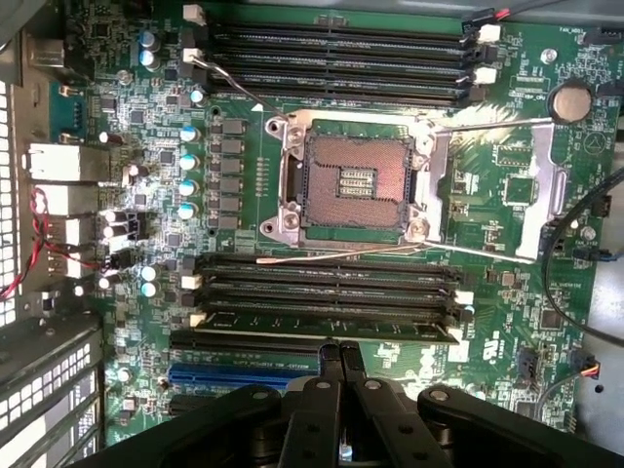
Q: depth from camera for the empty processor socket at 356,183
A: 21.2 cm
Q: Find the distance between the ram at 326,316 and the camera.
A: 21.9 cm
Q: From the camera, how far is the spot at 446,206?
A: 20.9 cm
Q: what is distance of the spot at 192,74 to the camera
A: 19.3 cm
